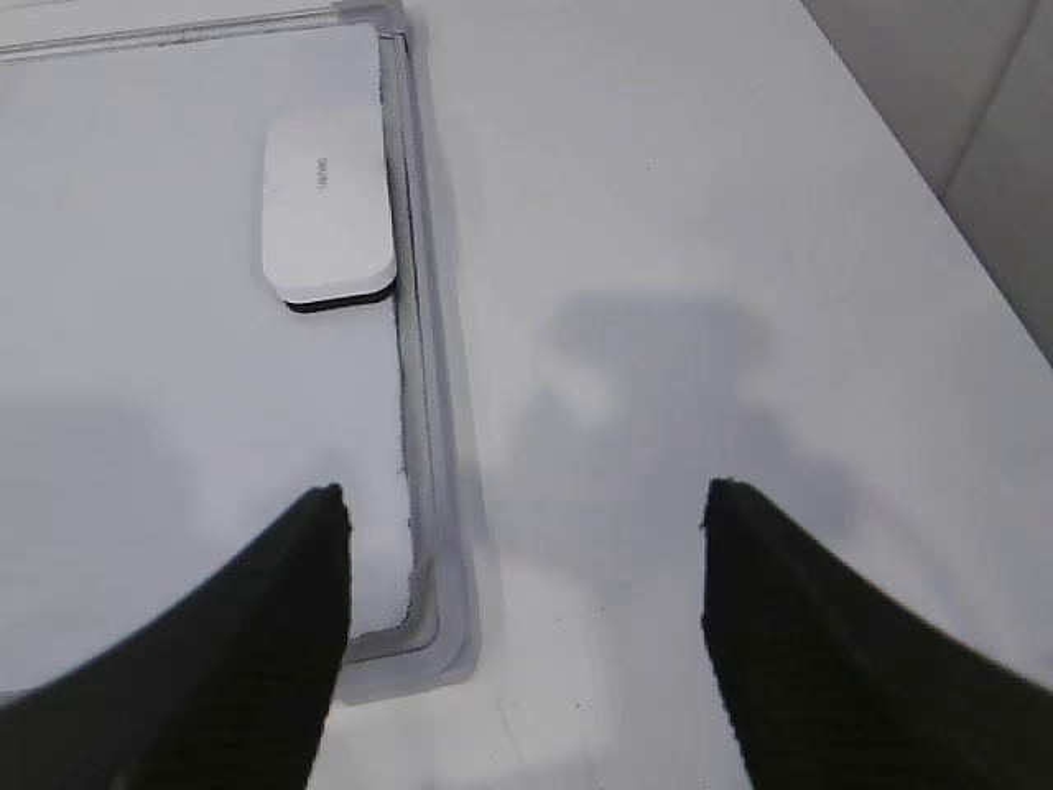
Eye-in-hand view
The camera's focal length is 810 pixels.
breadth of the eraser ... 6.2 centimetres.
